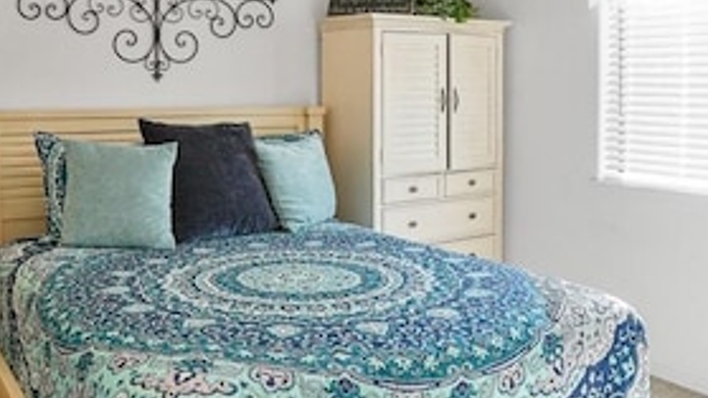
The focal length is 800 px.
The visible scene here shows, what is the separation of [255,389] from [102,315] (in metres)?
0.65

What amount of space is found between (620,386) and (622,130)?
1.77 metres

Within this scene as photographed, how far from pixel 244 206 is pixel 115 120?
0.78 meters

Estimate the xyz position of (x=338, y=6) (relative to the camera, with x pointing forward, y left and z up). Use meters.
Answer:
(4.06, 0.08, 1.00)

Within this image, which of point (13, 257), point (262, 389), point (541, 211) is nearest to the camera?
point (262, 389)

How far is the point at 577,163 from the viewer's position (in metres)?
3.93

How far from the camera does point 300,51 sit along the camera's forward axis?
411 centimetres

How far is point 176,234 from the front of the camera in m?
3.08

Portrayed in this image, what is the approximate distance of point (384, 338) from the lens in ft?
6.52

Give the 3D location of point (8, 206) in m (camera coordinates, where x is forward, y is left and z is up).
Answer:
(3.32, 1.41, -0.02)

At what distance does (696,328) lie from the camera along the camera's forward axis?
3.49 m

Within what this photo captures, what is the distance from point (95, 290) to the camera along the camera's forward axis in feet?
7.88

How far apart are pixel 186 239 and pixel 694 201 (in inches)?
83.6

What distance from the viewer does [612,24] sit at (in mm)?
3700

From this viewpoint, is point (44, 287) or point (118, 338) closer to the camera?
point (118, 338)

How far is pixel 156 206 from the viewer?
3008mm

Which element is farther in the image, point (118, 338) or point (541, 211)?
point (541, 211)

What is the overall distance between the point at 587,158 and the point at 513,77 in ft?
2.09

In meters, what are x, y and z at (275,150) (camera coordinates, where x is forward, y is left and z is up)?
(3.47, 0.34, 0.22)

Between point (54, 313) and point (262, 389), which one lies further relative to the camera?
point (54, 313)

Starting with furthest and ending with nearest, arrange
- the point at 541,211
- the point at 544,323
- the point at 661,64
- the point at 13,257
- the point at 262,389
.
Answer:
the point at 541,211, the point at 661,64, the point at 13,257, the point at 544,323, the point at 262,389

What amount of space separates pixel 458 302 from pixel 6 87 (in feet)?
7.16

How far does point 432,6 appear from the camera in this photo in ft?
13.1
